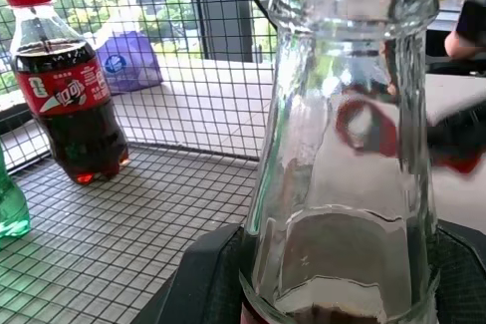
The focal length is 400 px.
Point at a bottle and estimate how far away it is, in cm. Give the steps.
Pixel: (55, 64)
Edge pixels: (24, 93), (97, 62)
Span in pixels = sqrt((97 - 24)^2 + (93 - 62)^2) = 79 px
Physical span ≈ 5.8 cm
Distance = focal length * physical span / span in pixels = 400 * 5.8 / 79 = 29.4 cm
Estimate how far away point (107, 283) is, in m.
0.238
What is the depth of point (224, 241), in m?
0.087
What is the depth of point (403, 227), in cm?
8.0
